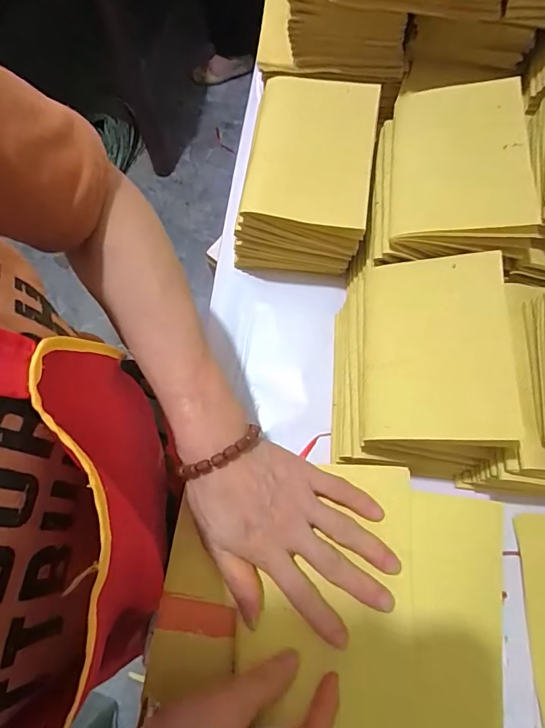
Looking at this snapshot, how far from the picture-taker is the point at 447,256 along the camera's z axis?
0.378m

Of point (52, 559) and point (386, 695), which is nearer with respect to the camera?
point (52, 559)

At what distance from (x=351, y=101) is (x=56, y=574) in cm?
47.5

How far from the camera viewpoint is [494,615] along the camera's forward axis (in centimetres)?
29.3

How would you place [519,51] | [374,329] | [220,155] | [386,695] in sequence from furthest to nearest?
[220,155]
[519,51]
[374,329]
[386,695]

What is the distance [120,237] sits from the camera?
0.291 meters

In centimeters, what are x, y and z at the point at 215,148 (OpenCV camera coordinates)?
(-21.7, -81.6, 168.8)

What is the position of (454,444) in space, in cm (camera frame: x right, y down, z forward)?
(13.6, 6.0, 33.1)

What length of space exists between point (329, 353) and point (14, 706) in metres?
0.392

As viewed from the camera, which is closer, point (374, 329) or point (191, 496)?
point (191, 496)

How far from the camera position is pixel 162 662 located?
282mm

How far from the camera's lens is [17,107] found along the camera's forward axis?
0.739ft

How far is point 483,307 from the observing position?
35.7 cm

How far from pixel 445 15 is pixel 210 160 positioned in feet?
4.457

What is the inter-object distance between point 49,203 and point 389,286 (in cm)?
26.8

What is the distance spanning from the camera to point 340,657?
283mm

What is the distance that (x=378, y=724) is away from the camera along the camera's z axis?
0.264m

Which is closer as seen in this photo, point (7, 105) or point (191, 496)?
point (7, 105)

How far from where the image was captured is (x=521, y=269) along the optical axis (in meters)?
0.395

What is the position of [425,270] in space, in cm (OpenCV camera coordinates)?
(13.2, -8.0, 38.2)

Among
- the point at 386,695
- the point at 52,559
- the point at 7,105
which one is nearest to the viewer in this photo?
the point at 52,559

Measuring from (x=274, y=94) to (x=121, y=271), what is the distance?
301 millimetres

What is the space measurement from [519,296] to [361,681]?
12.71 inches
